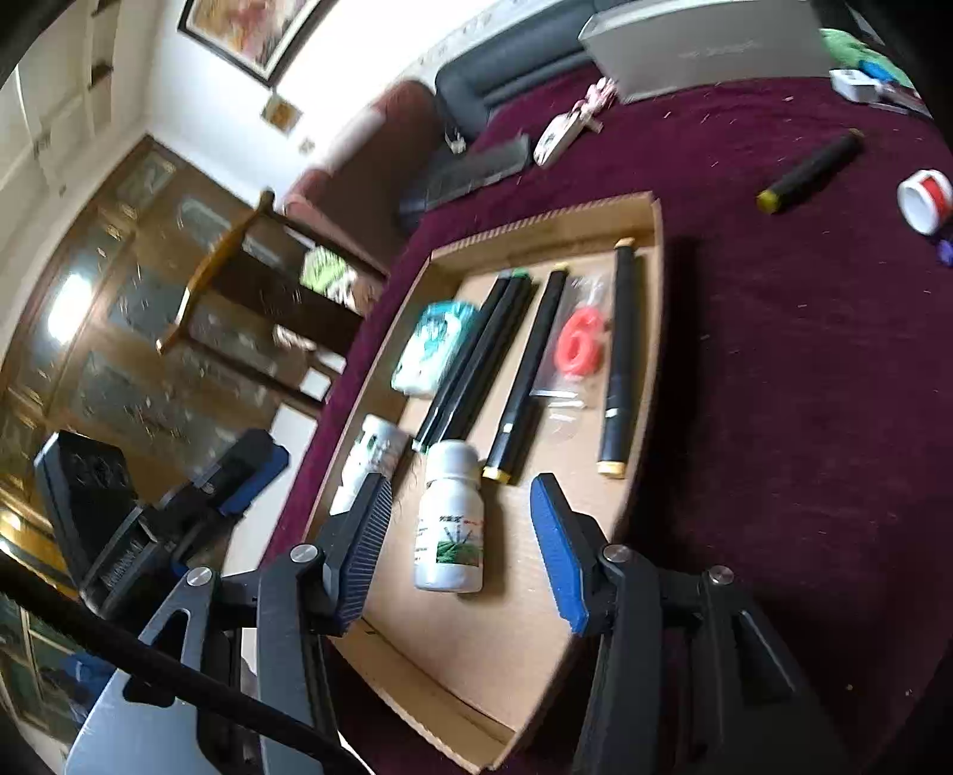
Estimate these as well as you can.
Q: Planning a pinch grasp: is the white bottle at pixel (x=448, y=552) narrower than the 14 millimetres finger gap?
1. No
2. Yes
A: 1
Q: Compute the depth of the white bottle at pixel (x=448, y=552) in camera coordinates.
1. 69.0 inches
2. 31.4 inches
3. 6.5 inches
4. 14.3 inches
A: 3
